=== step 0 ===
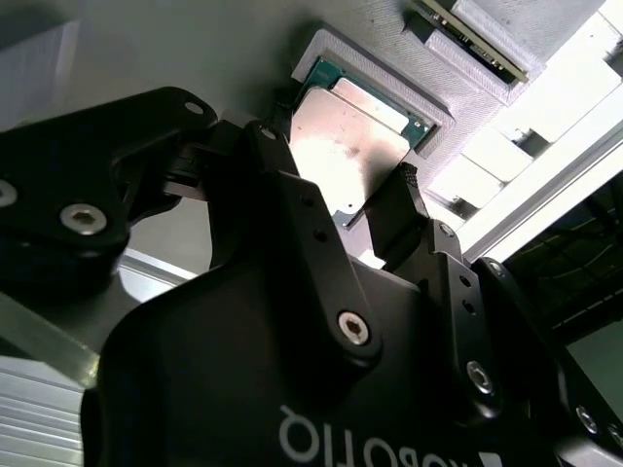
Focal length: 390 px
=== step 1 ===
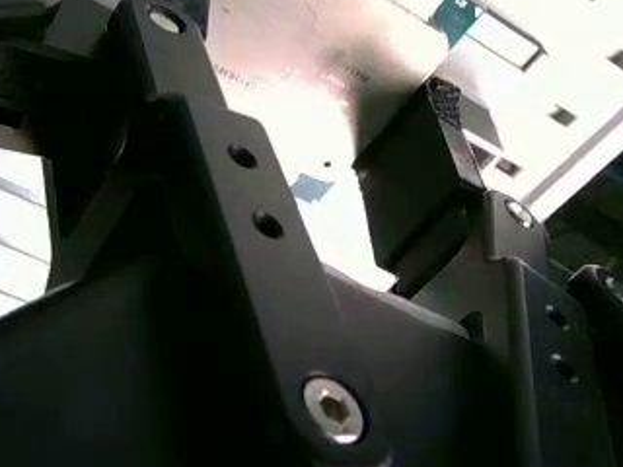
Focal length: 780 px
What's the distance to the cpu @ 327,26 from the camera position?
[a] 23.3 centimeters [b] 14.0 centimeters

b

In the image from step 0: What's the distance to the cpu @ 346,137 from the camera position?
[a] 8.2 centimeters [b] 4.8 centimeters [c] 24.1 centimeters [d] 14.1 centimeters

d

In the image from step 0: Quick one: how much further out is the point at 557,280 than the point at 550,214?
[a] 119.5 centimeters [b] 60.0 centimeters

a

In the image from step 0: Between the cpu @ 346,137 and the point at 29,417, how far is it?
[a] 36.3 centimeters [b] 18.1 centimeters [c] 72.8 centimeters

a

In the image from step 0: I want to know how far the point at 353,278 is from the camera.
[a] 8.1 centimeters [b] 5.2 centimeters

a

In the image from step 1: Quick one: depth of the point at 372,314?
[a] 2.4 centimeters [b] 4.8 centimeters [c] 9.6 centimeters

c

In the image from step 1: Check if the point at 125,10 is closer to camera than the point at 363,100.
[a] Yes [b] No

a

